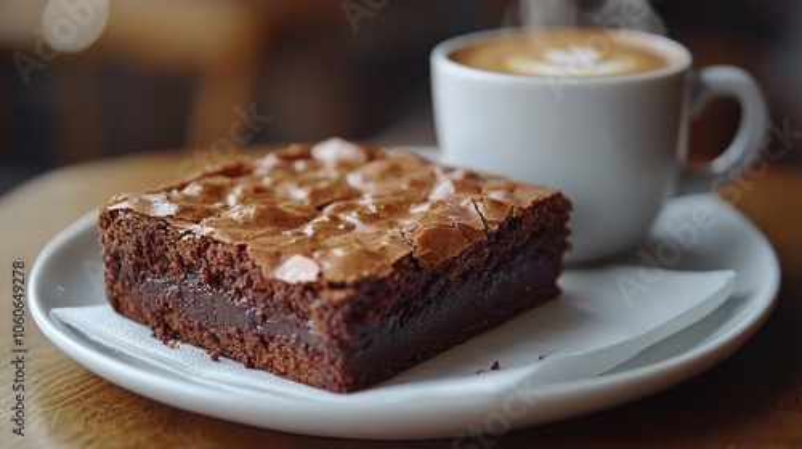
[request] i need the depth for the brownie
[reply] 37.5 cm
[request] I need to know which is nearer the camera, the white ceramic cup at column 592, row 135 or the white plate at column 453, row 414.
[reply] the white plate
[request] Could you estimate how far the white paper napkin at column 518, row 343 is from the camera?
[reply] 41.3 cm
[request] If you stretched a string from the white plate at column 453, row 414 straight to the brownie at column 331, row 258, how long would it be?
[reply] 5.2 cm
[request] What is the distance between the camera and the surface at column 773, row 182?
[reply] 55.6 cm
